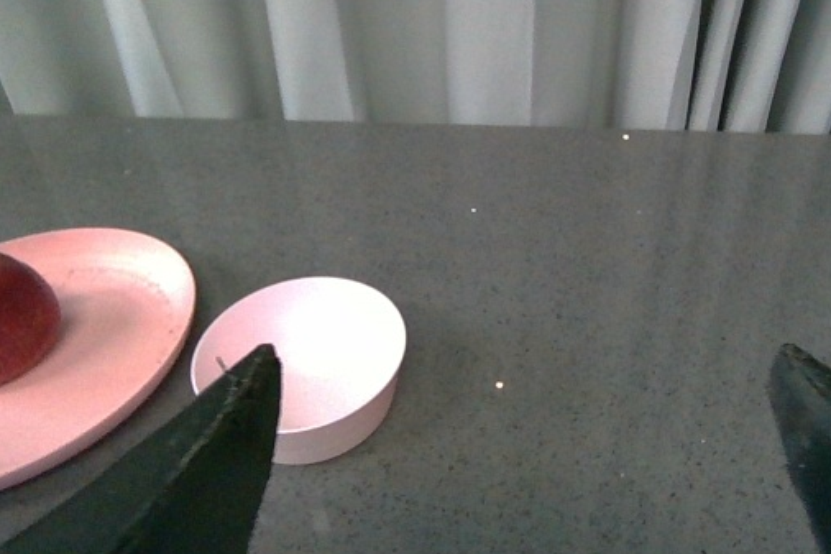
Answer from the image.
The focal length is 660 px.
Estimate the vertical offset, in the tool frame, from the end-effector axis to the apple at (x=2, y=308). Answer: The gripper should go 17.4 centimeters down.
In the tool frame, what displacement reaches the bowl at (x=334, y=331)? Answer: Shift 10.0 centimeters to the left, 21.3 centimeters down and 26.1 centimeters forward.
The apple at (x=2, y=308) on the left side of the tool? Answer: yes
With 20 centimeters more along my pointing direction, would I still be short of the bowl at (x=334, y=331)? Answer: yes
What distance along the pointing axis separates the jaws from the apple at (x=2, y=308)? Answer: The apple at (x=2, y=308) is 23.3 centimeters ahead.
